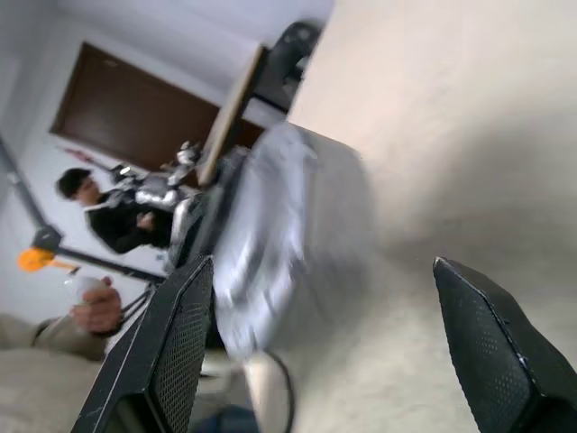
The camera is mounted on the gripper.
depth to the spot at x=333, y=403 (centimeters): 23
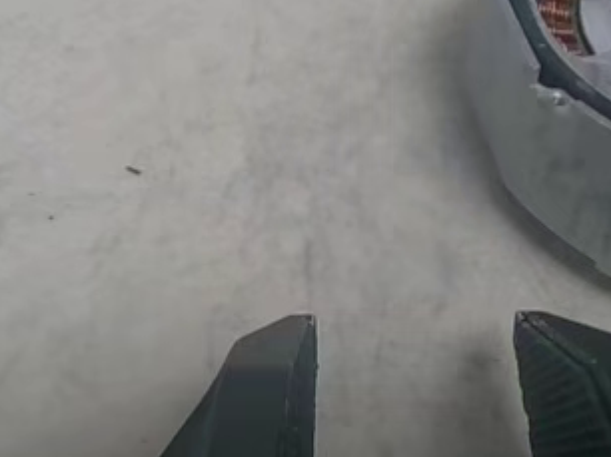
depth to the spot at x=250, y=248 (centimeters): 11
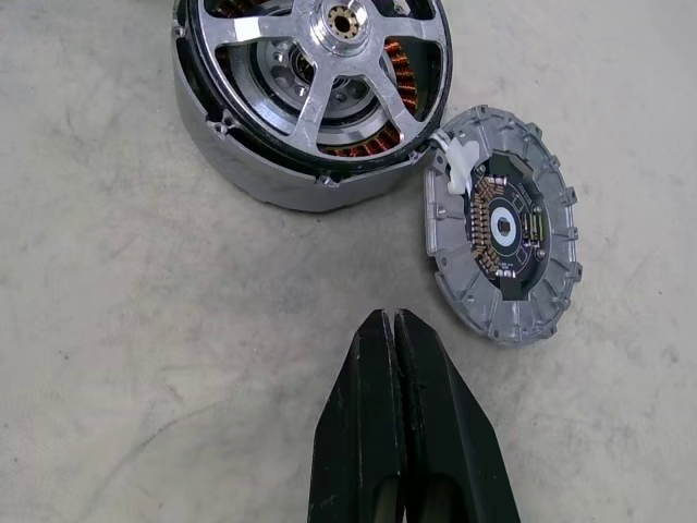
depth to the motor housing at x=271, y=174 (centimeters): 12
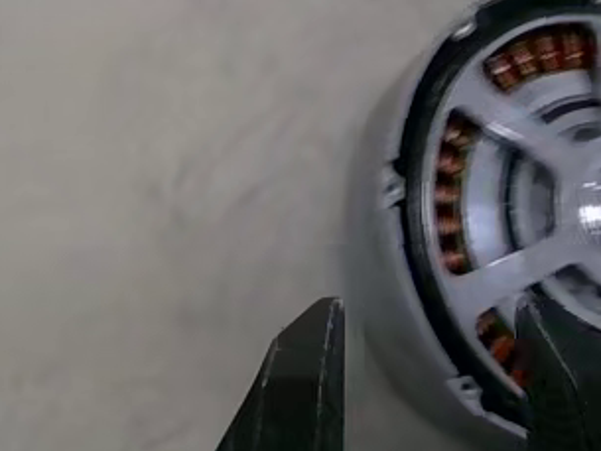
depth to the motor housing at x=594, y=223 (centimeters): 13
